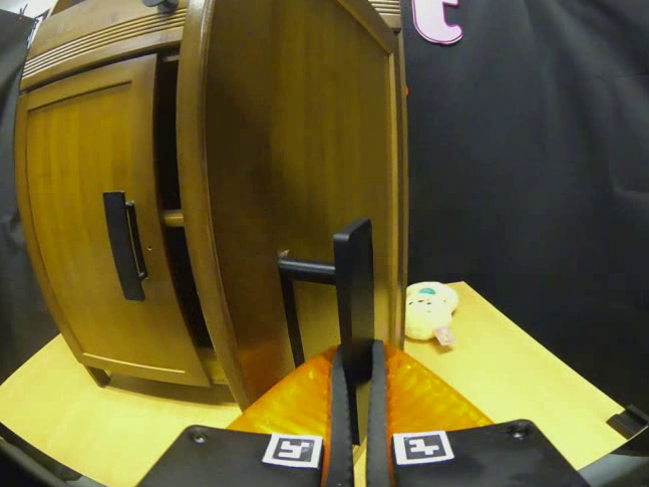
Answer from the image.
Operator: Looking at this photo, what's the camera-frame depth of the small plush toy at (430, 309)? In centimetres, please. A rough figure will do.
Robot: The camera is 74 cm from the small plush toy at (430, 309).
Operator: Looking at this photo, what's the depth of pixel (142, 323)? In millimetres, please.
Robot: Its depth is about 402 mm.
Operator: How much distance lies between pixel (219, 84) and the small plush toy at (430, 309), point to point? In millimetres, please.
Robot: ~746 mm
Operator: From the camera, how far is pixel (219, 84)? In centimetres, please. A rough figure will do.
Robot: Close to 11 cm.
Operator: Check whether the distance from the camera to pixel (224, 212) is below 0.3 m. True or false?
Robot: True.
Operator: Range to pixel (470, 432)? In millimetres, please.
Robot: Roughly 65 mm.
